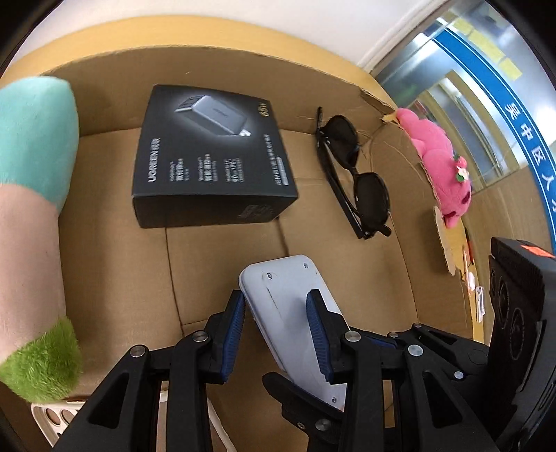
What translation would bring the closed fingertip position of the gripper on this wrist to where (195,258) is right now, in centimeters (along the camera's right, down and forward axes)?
(-5.3, -2.2, 0.6)

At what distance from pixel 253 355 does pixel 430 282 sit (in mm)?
220

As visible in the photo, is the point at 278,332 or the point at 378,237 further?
the point at 378,237

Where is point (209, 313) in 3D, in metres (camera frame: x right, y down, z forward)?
(-0.043, 0.048, 0.130)

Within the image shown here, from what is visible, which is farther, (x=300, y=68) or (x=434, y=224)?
(x=434, y=224)

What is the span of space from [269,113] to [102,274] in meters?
0.170

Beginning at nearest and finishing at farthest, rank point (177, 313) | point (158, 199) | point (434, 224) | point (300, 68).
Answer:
point (158, 199)
point (177, 313)
point (300, 68)
point (434, 224)

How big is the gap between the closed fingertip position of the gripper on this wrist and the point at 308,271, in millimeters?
31

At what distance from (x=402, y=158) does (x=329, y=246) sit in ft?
0.532

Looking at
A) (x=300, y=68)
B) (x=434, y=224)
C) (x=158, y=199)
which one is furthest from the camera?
(x=434, y=224)

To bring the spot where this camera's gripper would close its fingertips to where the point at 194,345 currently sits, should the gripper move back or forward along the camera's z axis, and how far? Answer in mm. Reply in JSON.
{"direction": "back", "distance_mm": 58}

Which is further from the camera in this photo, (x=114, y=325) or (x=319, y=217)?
(x=319, y=217)

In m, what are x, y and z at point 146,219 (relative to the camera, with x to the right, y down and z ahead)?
(-0.078, -0.013, 0.113)

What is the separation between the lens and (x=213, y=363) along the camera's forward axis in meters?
0.068

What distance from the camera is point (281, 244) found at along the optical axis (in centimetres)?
16.8

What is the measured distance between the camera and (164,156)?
100mm

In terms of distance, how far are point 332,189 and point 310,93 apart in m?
0.104

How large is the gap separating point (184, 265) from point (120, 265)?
45mm

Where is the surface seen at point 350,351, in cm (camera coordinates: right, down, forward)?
(3.0, 4.4, 7.2)

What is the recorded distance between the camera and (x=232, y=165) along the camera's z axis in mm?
119

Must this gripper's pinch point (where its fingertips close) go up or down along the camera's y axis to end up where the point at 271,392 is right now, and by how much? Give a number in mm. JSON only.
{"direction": "down", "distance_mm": 52}

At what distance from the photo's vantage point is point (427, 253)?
20.9cm

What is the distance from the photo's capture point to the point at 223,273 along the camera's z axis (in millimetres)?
142

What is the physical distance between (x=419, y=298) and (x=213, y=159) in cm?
27.2

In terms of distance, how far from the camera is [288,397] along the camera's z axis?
3.48 inches

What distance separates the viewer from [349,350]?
0.072 metres

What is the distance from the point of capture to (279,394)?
0.307ft
